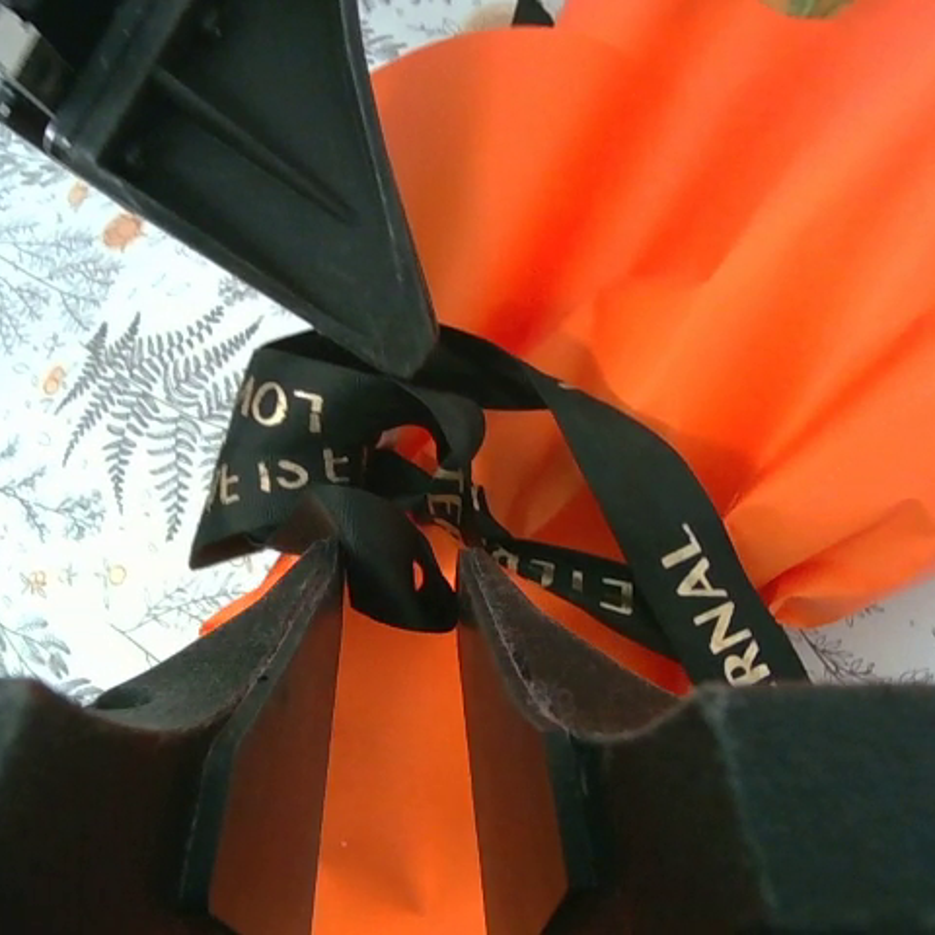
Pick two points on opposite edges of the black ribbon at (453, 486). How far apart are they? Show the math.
Physical size ≈ 12.3 cm
Endpoints: (233, 422), (743, 570)
Apparent size = √((743 - 233)² + (570 - 422)²) = 531 px
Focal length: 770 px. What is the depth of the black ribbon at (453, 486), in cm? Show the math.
Depth = focal length × physical size / apparent size = 770 × 12.3 / 531 = 17.8 cm
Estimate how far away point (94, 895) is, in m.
0.042
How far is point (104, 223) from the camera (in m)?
0.383
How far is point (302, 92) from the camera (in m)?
0.157
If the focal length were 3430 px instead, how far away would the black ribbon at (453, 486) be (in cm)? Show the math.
Depth = focal length × physical size / apparent size = 3430 × 12.3 / 531 = 79.5 cm
